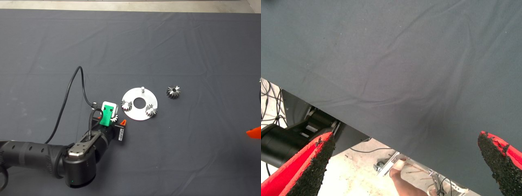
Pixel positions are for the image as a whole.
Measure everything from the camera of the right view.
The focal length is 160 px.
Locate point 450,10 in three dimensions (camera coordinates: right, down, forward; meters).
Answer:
(0.102, -0.154, 0.282)

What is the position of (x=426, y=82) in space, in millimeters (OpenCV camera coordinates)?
(67, -27, 323)

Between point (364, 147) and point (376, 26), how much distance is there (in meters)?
1.131

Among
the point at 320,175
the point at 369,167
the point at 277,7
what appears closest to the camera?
the point at 320,175

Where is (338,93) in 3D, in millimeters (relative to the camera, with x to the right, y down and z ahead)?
(-116, -5, 329)

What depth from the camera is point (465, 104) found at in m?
0.335

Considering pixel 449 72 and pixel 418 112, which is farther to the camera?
pixel 418 112

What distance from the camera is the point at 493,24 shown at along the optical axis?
11.27 inches

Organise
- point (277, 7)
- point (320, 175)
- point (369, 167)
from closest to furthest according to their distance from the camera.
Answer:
1. point (320, 175)
2. point (277, 7)
3. point (369, 167)

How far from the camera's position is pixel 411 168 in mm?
1290

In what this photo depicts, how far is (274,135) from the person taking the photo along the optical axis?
529 millimetres

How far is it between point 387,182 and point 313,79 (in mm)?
1287

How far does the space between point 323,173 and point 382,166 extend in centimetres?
126.6

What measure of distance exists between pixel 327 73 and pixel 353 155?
112.8 cm

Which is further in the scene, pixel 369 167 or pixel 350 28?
pixel 369 167

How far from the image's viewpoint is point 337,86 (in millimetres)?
325

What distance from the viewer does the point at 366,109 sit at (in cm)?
33.9

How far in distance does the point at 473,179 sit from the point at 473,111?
0.180m

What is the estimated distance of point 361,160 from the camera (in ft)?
4.255

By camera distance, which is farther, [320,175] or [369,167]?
[369,167]

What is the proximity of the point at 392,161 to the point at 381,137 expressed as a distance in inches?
36.27

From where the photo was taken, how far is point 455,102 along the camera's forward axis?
334 millimetres

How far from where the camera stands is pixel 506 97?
1.072 ft
